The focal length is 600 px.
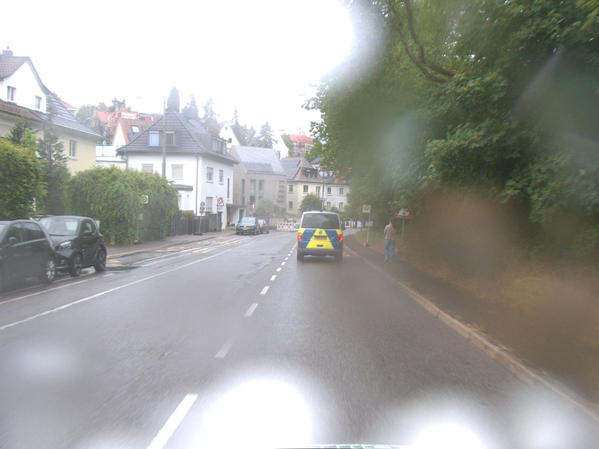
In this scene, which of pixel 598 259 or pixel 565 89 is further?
pixel 565 89

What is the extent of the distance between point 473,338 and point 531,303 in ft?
8.82

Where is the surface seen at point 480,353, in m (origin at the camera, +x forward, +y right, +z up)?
(7.31, 2.21, -1.50)

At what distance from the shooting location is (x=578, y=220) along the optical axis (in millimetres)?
11472

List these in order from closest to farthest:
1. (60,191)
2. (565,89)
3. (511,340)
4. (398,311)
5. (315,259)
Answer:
1. (511,340)
2. (398,311)
3. (565,89)
4. (315,259)
5. (60,191)

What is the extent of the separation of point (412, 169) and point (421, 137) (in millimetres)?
2765

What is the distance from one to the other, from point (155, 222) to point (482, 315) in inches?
1186

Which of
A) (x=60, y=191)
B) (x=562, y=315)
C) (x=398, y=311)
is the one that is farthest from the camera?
(x=60, y=191)

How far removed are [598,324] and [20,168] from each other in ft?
57.9

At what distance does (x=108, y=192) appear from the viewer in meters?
30.7

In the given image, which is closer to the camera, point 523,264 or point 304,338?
point 304,338

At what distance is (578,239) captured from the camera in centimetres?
1131

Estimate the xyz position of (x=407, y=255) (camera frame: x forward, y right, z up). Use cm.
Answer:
(2373, 426, -118)

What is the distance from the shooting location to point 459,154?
12550 millimetres

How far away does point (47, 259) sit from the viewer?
14.1m

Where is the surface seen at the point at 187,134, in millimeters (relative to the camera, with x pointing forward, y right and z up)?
(61234, -11229, 8691)

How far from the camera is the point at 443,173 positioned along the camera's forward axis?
13495mm

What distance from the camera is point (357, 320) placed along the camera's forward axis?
969cm

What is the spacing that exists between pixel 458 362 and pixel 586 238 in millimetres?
5422

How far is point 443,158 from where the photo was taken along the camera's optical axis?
12.8m

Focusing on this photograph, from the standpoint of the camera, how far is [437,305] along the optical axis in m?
10.6

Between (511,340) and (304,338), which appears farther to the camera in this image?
(304,338)

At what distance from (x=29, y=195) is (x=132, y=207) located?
10733 millimetres
